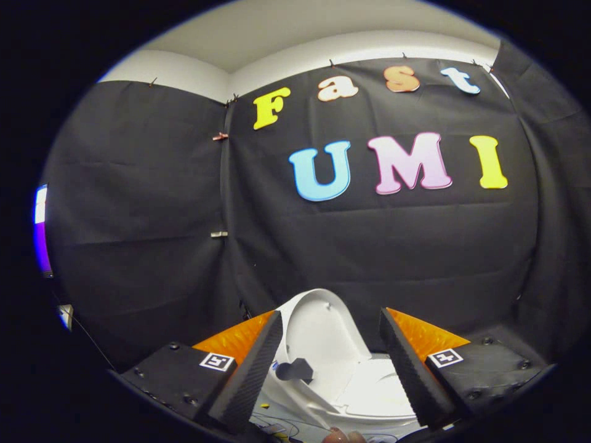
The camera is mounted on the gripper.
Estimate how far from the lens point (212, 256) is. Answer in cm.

114.0 cm

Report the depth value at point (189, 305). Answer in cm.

97.1 cm

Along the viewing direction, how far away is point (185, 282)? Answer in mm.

974 mm

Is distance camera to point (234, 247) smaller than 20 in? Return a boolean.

false

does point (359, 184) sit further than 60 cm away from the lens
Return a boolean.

true

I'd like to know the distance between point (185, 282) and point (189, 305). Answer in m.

0.172 m

